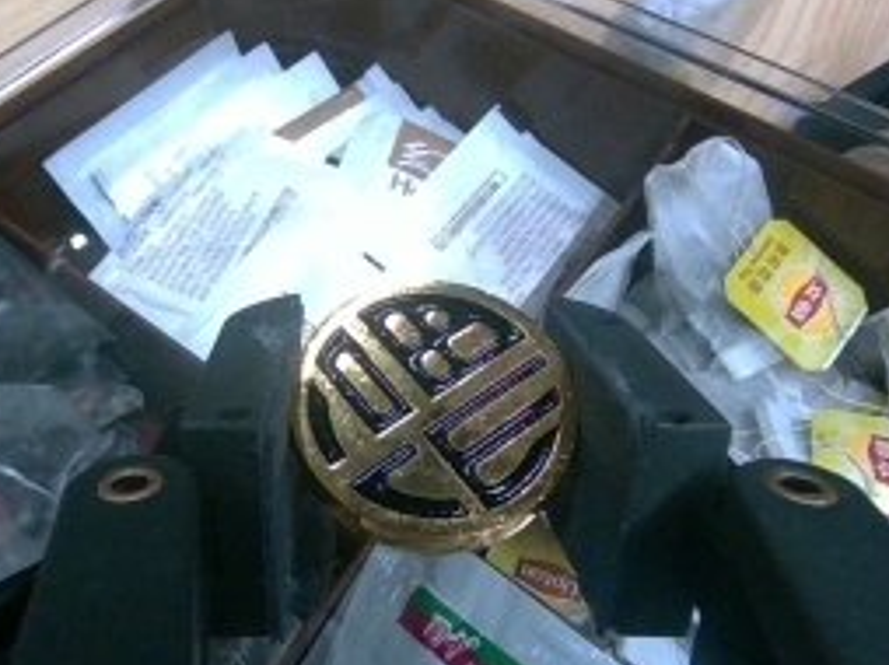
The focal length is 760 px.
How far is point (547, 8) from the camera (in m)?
0.199
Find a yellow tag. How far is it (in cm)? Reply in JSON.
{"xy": [789, 292], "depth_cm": 17.8}
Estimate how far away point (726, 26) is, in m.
0.241
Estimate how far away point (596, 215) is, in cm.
21.0
